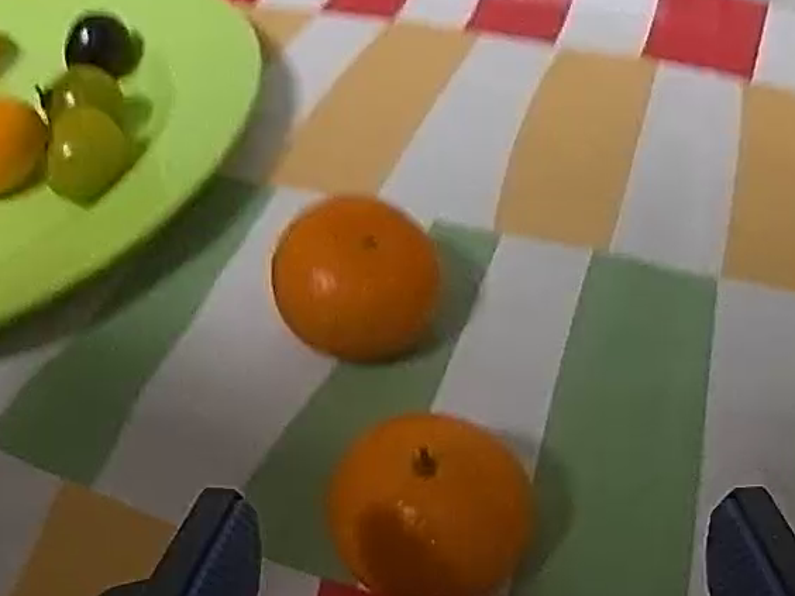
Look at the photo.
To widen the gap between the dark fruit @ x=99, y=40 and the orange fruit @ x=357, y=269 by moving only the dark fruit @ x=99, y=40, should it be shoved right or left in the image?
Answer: left
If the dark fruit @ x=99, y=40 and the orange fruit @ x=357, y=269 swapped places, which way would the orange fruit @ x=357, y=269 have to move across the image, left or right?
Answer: left
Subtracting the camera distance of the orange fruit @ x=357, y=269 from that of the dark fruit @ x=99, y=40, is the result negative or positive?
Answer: positive
